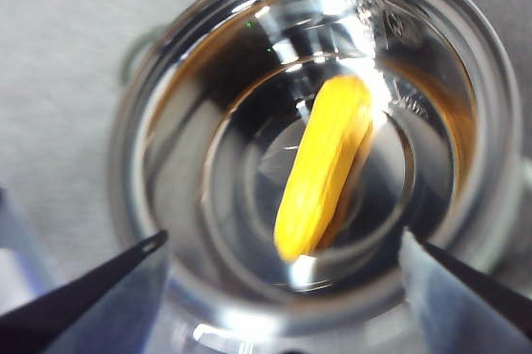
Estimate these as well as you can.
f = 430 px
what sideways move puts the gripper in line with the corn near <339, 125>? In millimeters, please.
36 right
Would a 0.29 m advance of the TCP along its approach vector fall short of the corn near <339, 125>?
No.
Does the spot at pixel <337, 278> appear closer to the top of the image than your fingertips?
No.
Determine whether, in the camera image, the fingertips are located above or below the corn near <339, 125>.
Below.
